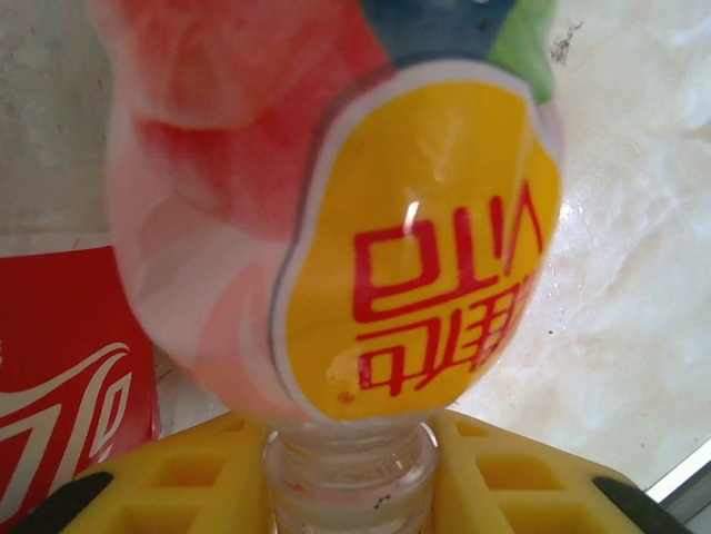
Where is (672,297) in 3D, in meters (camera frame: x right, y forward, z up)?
(0.087, 0.116, -0.007)

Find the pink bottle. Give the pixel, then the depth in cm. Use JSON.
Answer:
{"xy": [334, 223], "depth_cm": 4.9}

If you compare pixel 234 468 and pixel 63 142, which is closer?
pixel 234 468

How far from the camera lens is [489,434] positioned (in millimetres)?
77

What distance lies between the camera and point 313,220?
0.160 ft

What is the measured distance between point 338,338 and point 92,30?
96 mm

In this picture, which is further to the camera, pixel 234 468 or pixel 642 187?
pixel 642 187

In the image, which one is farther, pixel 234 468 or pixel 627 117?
pixel 627 117

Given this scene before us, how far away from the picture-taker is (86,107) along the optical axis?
0.101 meters

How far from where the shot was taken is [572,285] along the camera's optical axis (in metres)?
0.114

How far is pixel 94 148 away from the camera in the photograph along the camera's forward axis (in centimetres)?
10.3

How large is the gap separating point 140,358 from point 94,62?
0.069 metres

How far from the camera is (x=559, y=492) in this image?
6.0 cm

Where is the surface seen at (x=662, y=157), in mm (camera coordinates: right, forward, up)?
(80, 110, 29)

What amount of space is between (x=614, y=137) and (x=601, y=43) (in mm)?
23

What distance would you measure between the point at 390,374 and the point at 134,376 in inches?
2.12

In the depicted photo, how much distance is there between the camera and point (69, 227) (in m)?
0.105

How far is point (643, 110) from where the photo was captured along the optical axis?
10.8 centimetres
